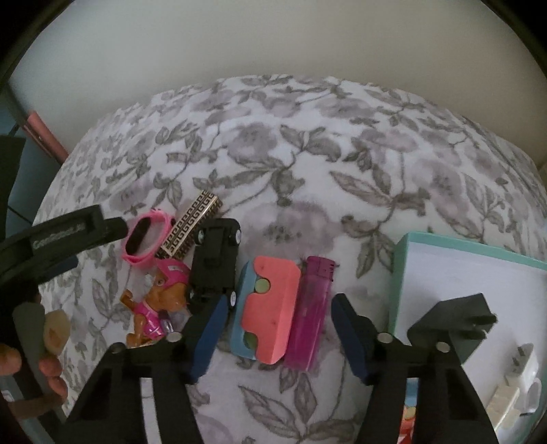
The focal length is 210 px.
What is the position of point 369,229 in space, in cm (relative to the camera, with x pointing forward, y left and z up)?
(15.8, -7.4, 0.9)

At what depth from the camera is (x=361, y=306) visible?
0.14m

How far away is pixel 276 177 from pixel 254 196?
28 millimetres

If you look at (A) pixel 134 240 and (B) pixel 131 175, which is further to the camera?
(B) pixel 131 175

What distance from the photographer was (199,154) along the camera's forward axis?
8.73 inches

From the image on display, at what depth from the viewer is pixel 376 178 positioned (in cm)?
17.4

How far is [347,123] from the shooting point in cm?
20.9

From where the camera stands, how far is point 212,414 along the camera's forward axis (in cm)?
11.8

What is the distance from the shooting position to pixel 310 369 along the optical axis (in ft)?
0.41

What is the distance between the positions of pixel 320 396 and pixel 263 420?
4.6 centimetres

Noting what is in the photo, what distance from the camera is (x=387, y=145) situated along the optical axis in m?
0.19

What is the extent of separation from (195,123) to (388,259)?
11.75 inches

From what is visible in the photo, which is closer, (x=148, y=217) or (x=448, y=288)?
(x=448, y=288)

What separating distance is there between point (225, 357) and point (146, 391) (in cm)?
9.6

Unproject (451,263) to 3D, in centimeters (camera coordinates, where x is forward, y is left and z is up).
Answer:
(13.2, -14.6, -1.9)

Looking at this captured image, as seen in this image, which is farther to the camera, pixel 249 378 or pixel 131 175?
pixel 131 175

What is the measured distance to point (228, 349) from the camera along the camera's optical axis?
5.47 inches
